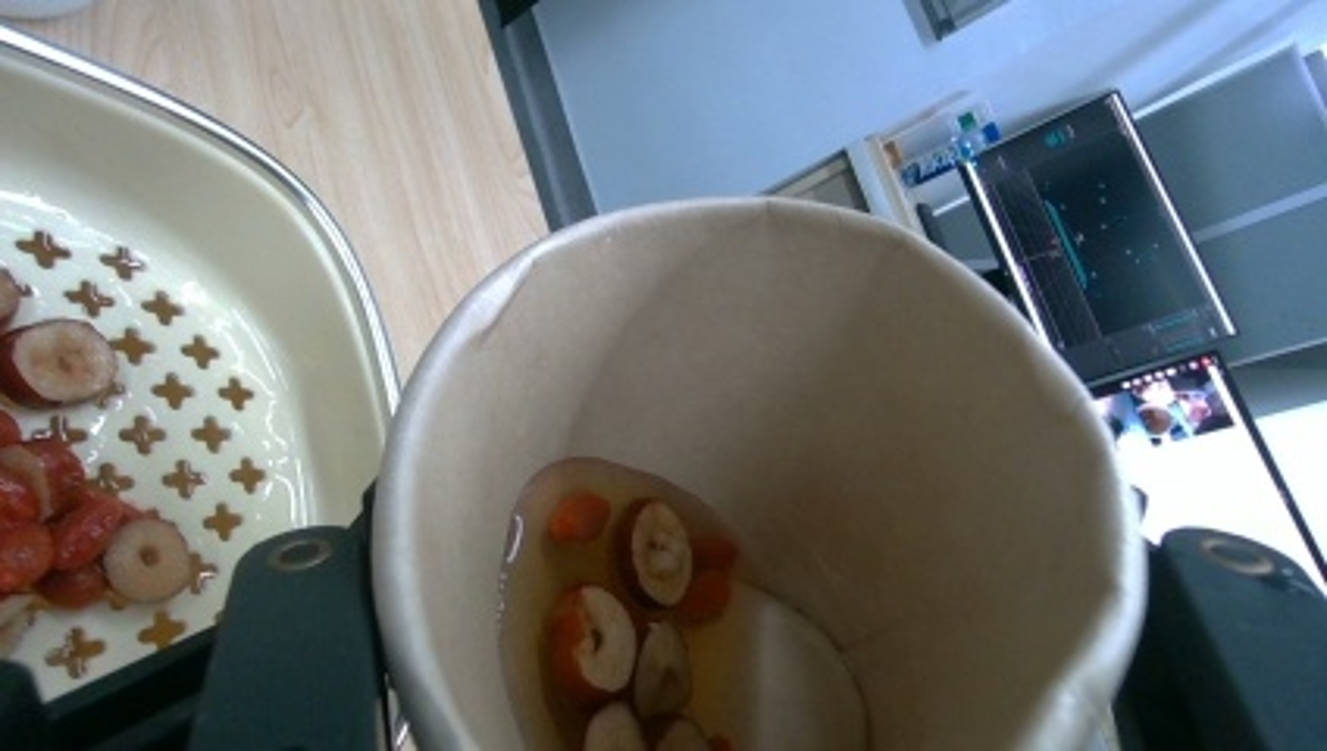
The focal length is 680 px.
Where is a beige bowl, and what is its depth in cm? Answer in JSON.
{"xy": [743, 345], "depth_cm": 10.9}
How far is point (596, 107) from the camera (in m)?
1.637
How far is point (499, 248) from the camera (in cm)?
42.0
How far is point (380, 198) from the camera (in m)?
0.352
